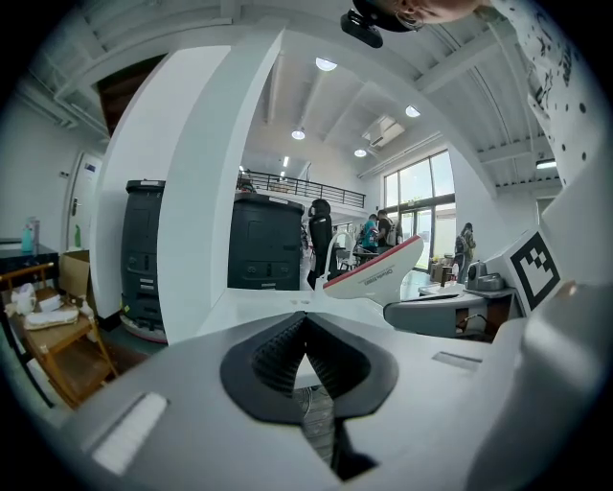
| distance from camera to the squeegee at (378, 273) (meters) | 0.17 |
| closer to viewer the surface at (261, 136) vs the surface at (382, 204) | surface at (261, 136) |
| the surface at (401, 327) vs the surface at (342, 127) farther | surface at (342, 127) |
